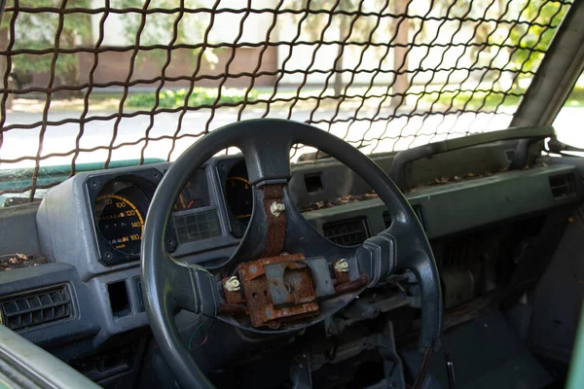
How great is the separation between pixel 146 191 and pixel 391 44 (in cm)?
149

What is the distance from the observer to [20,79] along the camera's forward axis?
7.40ft

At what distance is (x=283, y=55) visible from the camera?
116 inches

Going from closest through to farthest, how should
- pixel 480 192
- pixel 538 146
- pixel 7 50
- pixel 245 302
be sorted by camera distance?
pixel 245 302
pixel 7 50
pixel 480 192
pixel 538 146

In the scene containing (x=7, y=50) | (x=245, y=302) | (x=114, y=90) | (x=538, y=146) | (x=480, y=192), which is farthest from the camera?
(x=538, y=146)

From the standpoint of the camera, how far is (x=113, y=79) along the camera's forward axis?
243 cm

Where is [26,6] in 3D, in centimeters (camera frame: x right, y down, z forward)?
(-77, -55, 202)

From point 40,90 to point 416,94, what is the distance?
1.88 m

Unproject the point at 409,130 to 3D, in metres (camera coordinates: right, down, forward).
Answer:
(0.60, -0.32, 3.52)

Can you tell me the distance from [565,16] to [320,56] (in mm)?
1384

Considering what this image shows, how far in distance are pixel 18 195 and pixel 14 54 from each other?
1.62 ft

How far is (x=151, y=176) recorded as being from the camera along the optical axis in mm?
2113

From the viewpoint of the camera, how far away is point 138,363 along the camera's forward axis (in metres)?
2.11

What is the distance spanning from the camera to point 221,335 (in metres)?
2.06

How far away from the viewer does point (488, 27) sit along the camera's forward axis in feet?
12.2

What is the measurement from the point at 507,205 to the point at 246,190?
1355 millimetres

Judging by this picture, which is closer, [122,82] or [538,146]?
[122,82]

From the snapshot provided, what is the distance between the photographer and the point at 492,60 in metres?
3.51

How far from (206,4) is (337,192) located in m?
0.94

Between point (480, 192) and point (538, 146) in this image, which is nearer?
point (480, 192)

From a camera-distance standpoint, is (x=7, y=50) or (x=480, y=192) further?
(x=480, y=192)

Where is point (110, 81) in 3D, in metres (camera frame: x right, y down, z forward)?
(-0.63, -0.39, 2.40)

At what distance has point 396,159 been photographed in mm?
3029
